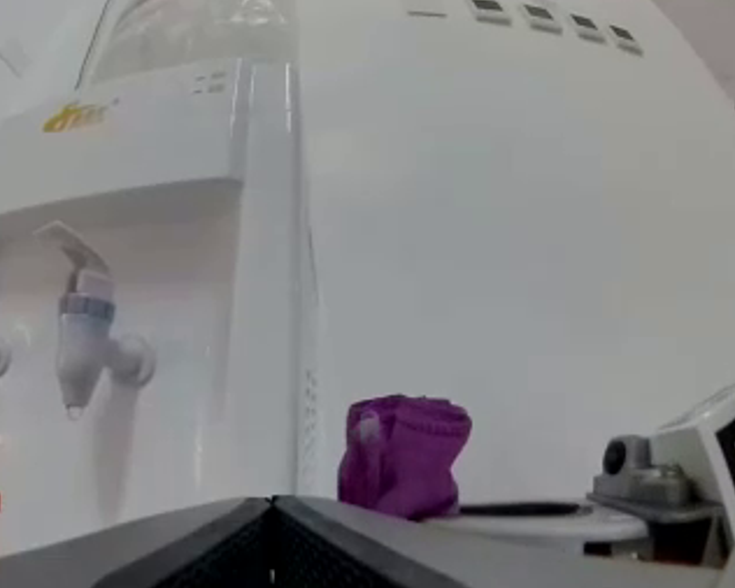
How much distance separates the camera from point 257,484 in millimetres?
122

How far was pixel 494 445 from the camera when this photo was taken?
1.418ft

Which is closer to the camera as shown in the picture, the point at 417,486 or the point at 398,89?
the point at 417,486

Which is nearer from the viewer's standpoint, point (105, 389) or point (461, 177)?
point (105, 389)

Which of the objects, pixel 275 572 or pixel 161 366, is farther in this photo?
pixel 161 366

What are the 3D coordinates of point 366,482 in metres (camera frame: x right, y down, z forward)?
(0.002, 0.081, 0.141)

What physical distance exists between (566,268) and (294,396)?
523 millimetres

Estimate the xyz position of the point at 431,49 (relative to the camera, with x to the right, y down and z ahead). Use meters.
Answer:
(0.150, -0.491, 0.657)

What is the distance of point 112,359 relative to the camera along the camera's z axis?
5.41 inches

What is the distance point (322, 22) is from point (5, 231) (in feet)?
2.490

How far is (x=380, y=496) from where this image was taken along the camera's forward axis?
0.449 ft

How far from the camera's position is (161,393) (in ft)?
0.515

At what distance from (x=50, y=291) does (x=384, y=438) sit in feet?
0.728

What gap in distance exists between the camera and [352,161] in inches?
21.15

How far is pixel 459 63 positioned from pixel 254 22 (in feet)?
1.658

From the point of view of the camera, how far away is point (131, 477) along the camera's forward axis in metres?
0.139

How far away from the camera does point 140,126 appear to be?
170 mm

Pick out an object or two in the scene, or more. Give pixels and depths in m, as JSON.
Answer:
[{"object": "taps", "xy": [91, 335], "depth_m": 0.117}]
